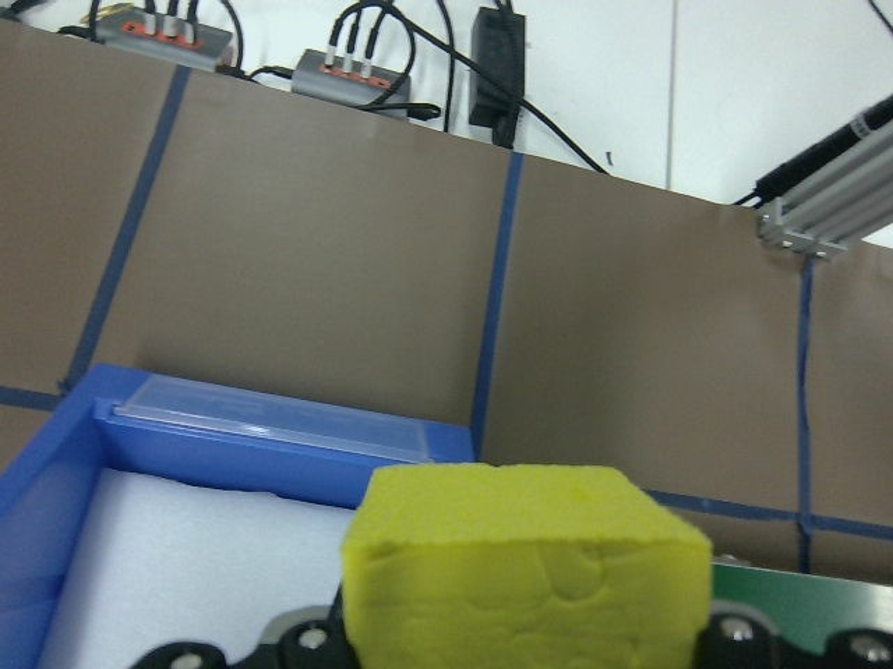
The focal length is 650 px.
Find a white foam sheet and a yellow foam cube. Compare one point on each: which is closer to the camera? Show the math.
White foam sheet: pixel (177, 560), depth ≈ 32.9 cm
Yellow foam cube: pixel (482, 565), depth ≈ 10.3 cm
Depths: 10.3 < 32.9
Answer: yellow foam cube
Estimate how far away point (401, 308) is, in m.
0.431
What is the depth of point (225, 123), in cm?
44.2
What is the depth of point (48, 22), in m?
0.472
